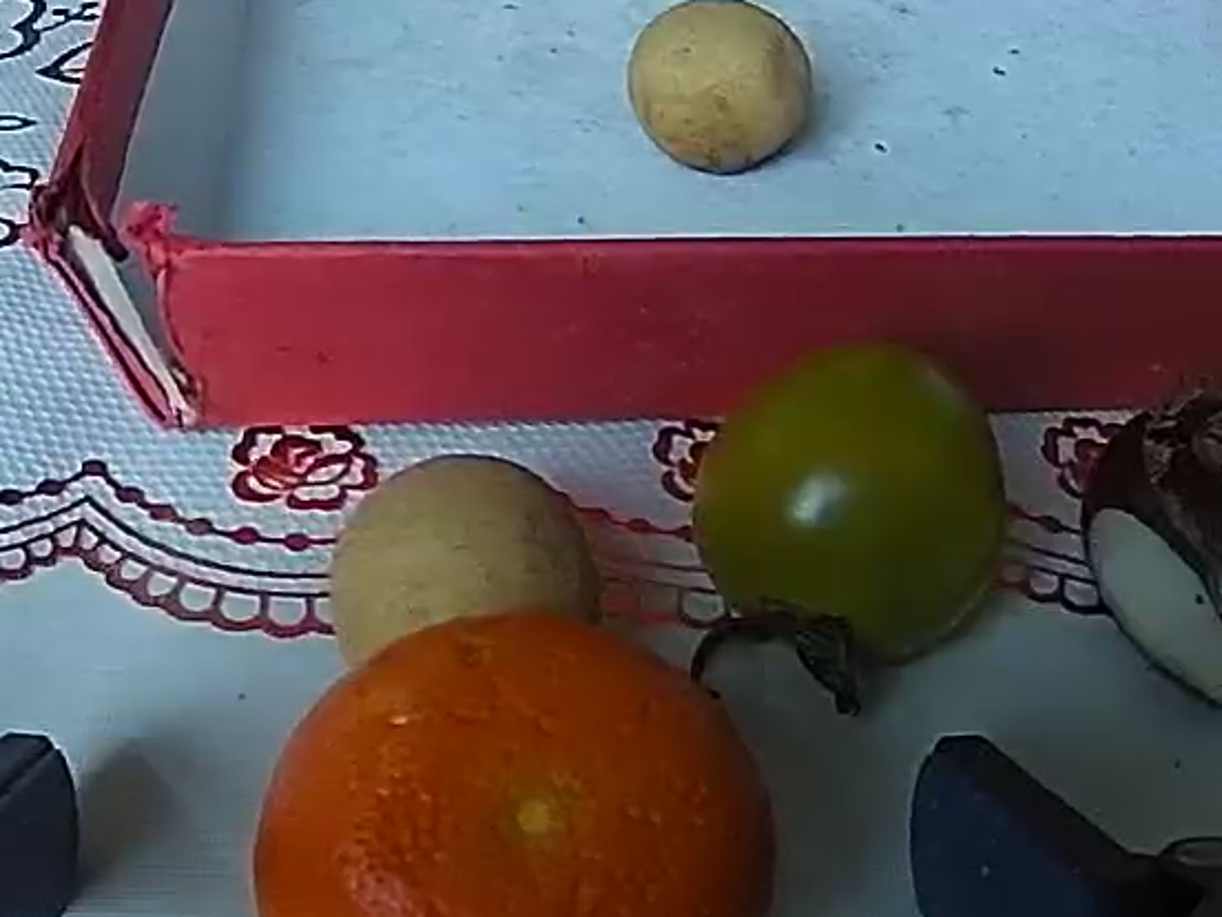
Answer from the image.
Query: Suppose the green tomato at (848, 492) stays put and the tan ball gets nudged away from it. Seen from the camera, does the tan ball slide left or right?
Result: Left.
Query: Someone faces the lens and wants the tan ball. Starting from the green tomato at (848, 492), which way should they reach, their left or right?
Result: Right.
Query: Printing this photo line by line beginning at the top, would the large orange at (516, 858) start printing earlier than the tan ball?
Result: No.
